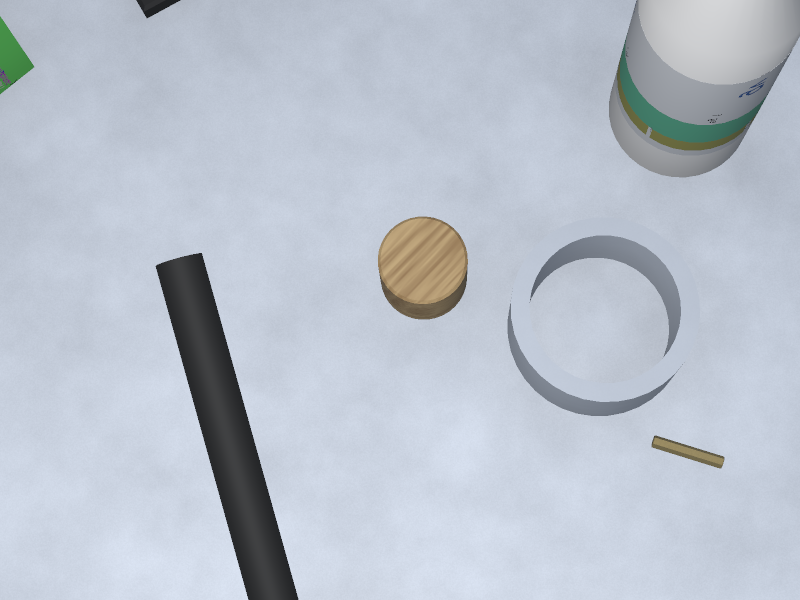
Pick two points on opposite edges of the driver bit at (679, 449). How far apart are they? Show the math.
Actual span ≈ 3.8 cm
Opposite edges: (652, 441), (723, 462)
Span in the image = √((723 - 652)² + (462 - 441)²) = 74 px
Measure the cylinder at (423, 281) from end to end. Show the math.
Actual span ≈ 5.6 cm
Opposite edges: (423, 217), (423, 319)
Span in the image = 319 - 217 = 102 px
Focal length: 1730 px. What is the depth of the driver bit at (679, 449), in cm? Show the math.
Distance from the camera = focal length × actual span / span in the image = 1730 × 3.8 / 74 = 88.8 cm
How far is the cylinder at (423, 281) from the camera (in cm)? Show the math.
Distance from the camera = focal length × actual span / span in the image = 1730 × 5.6 / 102 = 95.0 cm
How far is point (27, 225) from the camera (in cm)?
93.7
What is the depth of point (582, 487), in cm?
89.9
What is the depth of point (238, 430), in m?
0.780
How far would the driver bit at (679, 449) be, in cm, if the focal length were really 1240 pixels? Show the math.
Distance from the camera = focal length × actual span / span in the image = 1240 × 3.8 / 74 = 63.7 cm
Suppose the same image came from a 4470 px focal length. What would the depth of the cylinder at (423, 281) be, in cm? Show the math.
Distance from the camera = focal length × actual span / span in the image = 4470 × 5.6 / 102 = 245.4 cm
